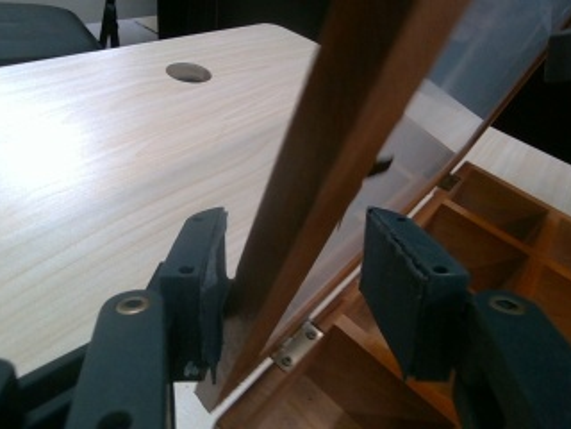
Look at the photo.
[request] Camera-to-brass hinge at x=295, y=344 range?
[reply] Depth: 15.6 cm.
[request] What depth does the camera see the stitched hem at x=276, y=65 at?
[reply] I'd need a view that shows the stitched hem, and this one doesn't.
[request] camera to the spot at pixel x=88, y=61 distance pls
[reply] Close to 38.3 cm.
